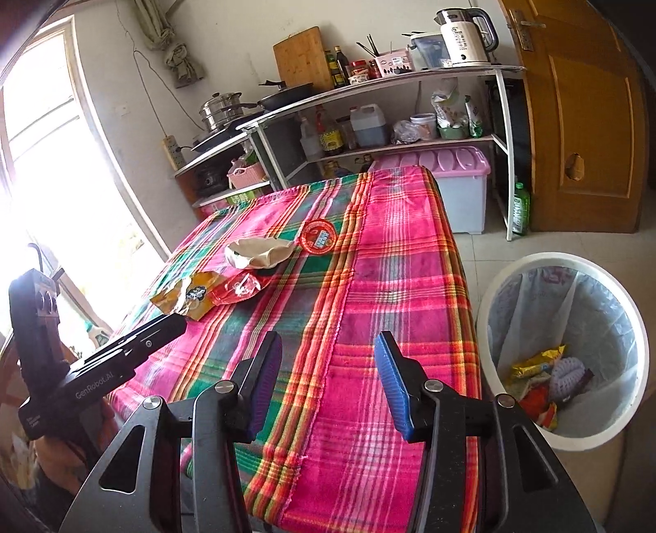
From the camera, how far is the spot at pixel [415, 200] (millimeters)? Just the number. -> 347
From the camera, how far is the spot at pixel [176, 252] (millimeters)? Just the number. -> 545
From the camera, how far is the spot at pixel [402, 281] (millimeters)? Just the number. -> 240
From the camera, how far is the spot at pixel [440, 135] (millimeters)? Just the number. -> 976
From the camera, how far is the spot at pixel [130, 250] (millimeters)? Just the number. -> 2756
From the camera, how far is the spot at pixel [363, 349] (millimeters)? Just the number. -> 197
